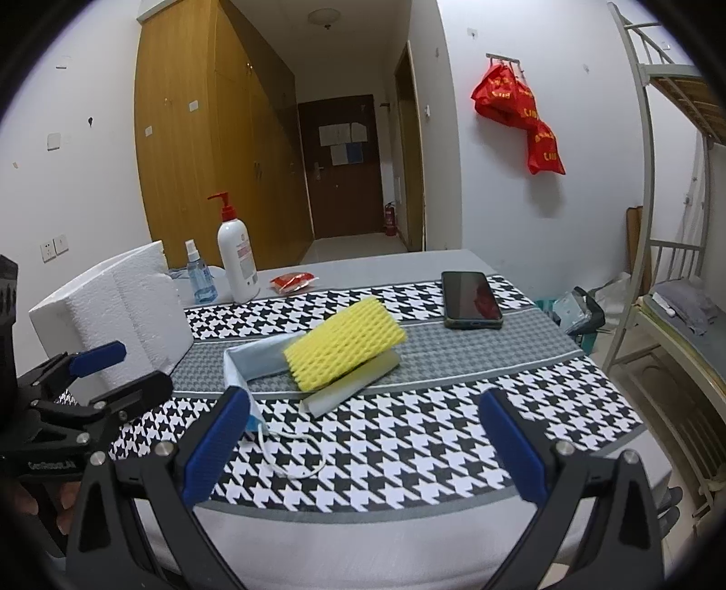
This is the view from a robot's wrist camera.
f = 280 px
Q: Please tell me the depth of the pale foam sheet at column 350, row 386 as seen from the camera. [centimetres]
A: 25.1 centimetres.
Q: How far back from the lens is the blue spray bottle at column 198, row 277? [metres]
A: 0.475 metres.
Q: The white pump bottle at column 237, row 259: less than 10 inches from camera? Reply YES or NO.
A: NO.
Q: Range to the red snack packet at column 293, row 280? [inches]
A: 18.4 inches.
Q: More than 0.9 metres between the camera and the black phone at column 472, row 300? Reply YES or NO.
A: NO.
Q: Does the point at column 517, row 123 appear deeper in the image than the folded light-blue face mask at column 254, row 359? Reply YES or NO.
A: YES.
